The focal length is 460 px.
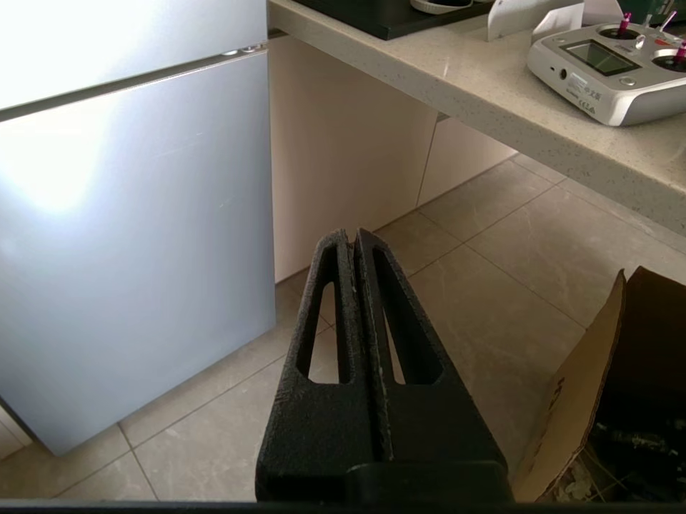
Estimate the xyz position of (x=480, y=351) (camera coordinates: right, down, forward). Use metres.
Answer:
(0.389, 0.271, 1.345)

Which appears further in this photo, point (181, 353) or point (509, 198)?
point (509, 198)

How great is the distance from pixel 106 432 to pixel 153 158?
0.73 m

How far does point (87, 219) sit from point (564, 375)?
3.606 feet

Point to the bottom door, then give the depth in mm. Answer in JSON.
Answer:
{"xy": [88, 250], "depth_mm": 748}

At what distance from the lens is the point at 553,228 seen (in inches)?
69.68

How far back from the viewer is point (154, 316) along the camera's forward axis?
942 mm

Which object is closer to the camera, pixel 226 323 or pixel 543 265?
pixel 226 323

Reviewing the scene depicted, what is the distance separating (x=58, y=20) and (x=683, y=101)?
734mm

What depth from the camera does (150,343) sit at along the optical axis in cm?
98.1

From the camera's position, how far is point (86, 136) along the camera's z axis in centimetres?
64.1

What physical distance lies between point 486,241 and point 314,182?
77.9 centimetres

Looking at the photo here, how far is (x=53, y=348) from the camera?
810 mm

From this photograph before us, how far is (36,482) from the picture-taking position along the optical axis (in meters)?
0.99

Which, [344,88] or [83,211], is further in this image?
[344,88]

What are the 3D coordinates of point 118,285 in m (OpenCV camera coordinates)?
(-0.423, 0.053, 0.831)

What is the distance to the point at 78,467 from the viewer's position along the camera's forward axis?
1.01 m

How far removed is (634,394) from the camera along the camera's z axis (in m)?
1.27
